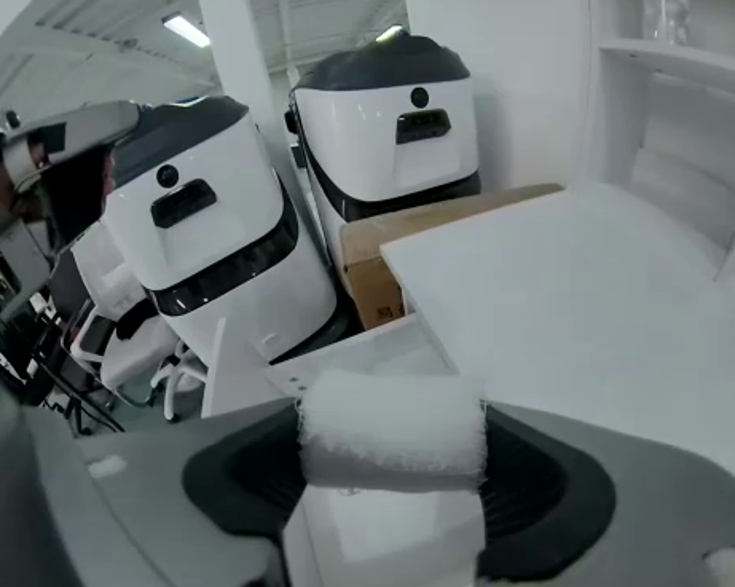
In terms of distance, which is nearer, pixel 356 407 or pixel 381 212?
pixel 356 407

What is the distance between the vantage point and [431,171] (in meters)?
0.61

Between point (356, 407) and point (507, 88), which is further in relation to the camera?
point (507, 88)

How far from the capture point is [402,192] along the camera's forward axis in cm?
62.2

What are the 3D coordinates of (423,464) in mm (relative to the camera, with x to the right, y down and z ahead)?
(17, 56, 68)

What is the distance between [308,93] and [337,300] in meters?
0.75

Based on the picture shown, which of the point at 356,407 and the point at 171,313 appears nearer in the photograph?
the point at 356,407

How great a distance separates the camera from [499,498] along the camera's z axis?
0.205ft

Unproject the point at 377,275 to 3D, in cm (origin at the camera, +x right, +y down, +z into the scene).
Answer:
(1.8, -3.5, 46.1)

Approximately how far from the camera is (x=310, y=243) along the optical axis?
821 millimetres

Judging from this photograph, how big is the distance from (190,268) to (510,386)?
73.0 centimetres

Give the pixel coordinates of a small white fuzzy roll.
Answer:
(393, 431)

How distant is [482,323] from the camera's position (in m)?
0.19

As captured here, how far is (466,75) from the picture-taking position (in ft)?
1.60

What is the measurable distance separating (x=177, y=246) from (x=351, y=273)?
1.578 feet

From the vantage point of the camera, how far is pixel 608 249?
20.4cm

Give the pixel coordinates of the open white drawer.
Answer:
(389, 547)

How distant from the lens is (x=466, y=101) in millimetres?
527

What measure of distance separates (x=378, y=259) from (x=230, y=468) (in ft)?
1.32
